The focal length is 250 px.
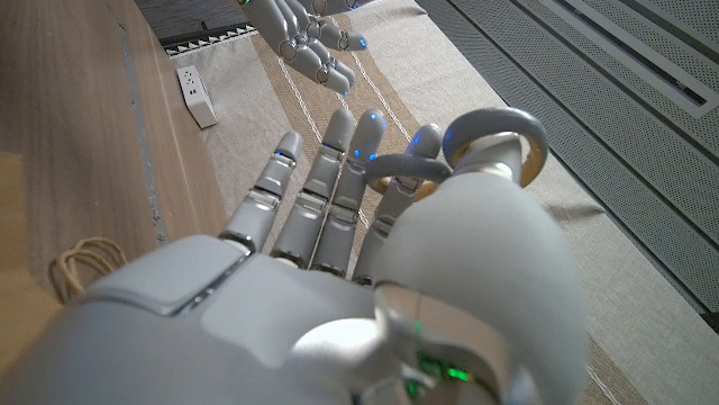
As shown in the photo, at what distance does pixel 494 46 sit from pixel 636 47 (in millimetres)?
637

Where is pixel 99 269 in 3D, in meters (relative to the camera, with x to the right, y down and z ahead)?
(-0.186, 0.038, 0.175)

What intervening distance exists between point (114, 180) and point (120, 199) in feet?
0.062

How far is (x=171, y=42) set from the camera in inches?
29.84

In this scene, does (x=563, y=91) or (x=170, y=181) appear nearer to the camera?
(x=170, y=181)

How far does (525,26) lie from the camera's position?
1.257 metres

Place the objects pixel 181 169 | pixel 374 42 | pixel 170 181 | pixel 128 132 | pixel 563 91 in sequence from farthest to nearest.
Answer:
pixel 563 91 > pixel 374 42 > pixel 181 169 > pixel 170 181 > pixel 128 132

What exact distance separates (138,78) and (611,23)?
5.043 feet

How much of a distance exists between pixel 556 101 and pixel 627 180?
17.98 inches

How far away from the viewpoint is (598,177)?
121.7 centimetres

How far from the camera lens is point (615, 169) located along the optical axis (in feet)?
3.763

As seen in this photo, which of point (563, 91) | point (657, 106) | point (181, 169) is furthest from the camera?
point (563, 91)

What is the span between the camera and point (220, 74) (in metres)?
0.741

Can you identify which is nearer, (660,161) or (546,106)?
(660,161)

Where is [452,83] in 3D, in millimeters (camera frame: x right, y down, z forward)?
(270, -360, 768)

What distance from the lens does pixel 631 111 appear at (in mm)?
1028

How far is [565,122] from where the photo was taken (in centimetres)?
125.0

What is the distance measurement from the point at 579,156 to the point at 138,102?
167.2 cm

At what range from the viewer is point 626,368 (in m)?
0.482

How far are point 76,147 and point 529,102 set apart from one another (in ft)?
5.614

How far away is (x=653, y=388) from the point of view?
1.543 feet

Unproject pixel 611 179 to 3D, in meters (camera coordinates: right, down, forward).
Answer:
(1.160, -0.136, 1.172)

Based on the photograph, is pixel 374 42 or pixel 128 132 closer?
pixel 128 132
